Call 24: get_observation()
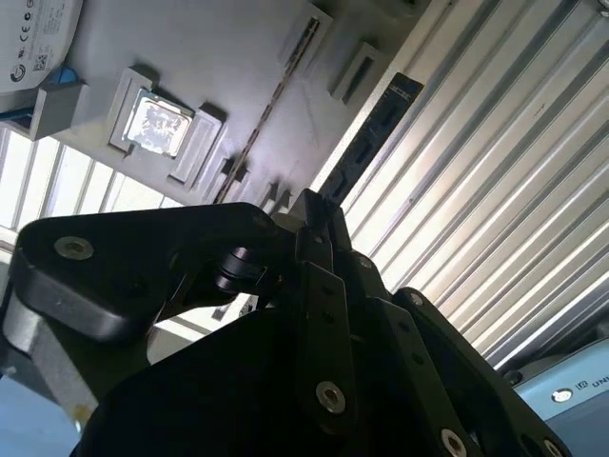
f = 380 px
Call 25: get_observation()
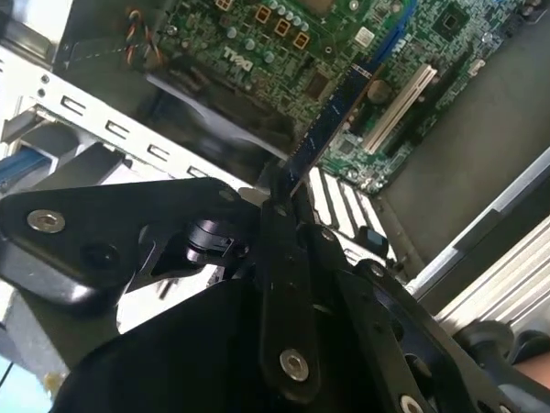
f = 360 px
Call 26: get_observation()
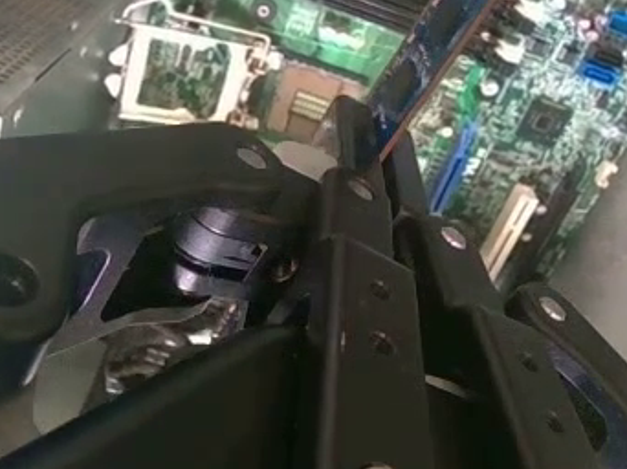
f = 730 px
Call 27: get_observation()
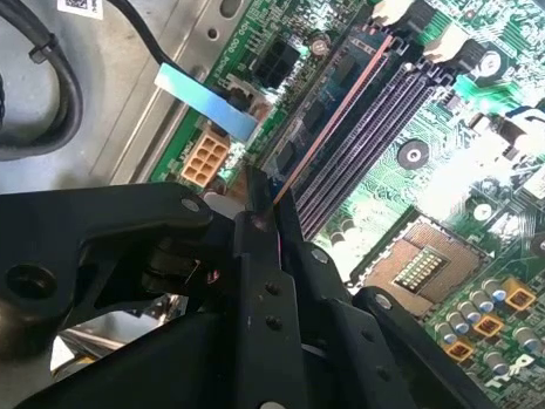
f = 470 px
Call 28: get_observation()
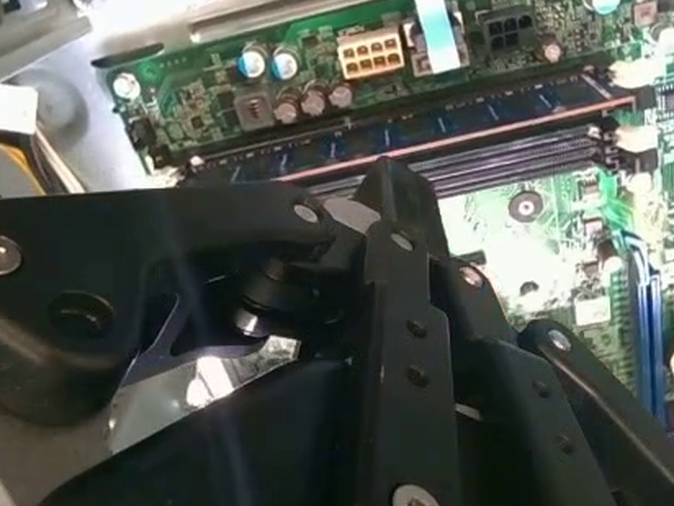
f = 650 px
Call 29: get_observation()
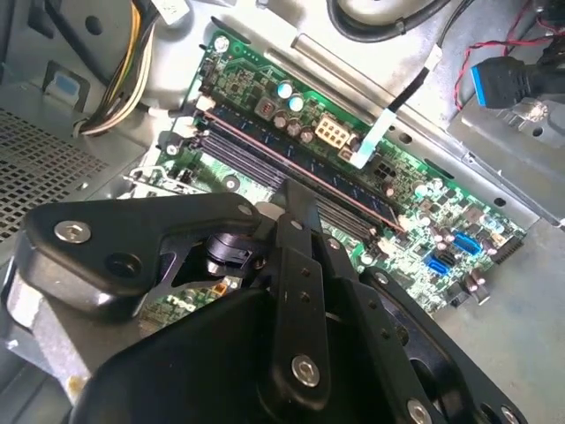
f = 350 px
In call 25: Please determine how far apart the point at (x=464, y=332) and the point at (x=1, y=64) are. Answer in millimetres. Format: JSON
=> {"value_mm": 540}
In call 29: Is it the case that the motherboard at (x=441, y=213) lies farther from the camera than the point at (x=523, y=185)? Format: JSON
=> {"value": true}
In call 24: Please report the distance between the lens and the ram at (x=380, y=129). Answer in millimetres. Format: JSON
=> {"value_mm": 137}
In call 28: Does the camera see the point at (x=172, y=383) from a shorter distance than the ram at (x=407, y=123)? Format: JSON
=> {"value": false}
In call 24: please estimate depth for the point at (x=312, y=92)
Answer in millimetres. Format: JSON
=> {"value_mm": 238}
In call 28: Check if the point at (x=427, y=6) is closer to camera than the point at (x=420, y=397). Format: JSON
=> {"value": false}
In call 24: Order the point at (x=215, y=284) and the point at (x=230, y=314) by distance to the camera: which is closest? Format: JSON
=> {"value": "point at (x=215, y=284)"}
